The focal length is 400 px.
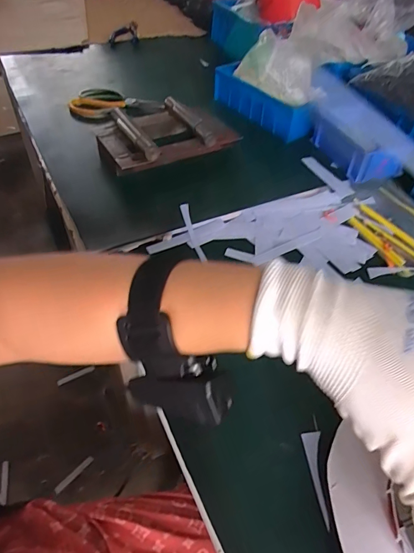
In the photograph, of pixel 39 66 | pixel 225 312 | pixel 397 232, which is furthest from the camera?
pixel 39 66

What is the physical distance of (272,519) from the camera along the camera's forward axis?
0.321 meters

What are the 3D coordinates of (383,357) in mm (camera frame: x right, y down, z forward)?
(77, 35, 174)

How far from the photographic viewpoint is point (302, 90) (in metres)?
0.687

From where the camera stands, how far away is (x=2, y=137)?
1799 millimetres

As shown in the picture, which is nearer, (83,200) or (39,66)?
(83,200)

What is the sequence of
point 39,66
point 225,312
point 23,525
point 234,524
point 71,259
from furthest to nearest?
1. point 39,66
2. point 23,525
3. point 234,524
4. point 71,259
5. point 225,312

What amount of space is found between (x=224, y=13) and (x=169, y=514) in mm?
947

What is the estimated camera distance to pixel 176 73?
0.933 m

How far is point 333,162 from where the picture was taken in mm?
629

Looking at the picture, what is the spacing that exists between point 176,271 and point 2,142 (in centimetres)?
193.7

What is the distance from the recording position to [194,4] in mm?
1112

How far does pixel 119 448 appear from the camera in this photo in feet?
3.483

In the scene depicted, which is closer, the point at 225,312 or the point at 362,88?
the point at 225,312

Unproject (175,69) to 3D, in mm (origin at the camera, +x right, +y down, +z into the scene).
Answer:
(-73, -488, 942)

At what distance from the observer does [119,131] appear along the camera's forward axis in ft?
1.983

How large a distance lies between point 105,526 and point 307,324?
0.427 m

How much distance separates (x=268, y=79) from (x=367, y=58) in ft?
0.630

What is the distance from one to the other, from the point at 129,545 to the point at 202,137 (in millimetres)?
544

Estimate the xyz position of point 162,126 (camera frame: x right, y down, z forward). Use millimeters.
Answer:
(-74, -246, 657)

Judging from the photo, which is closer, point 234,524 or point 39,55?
point 234,524

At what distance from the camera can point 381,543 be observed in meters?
0.296

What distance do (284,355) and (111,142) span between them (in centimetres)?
49.8
